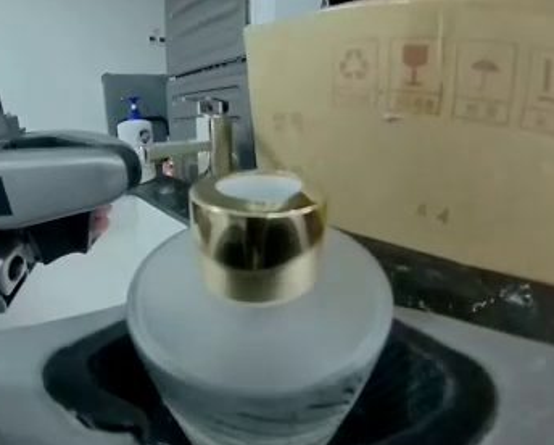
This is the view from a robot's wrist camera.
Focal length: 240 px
Give a pixel on the black marble sink counter, and its distance along the optical axis in millimetres. Answer: [474, 284], 207 mm
So how far away from us is the spot at pixel [126, 5] in this picture (millimetres)? Number only. Answer: 1438
Is the spot at pixel [108, 73] further back in the scene than the spot at pixel [168, 71]? Answer: yep
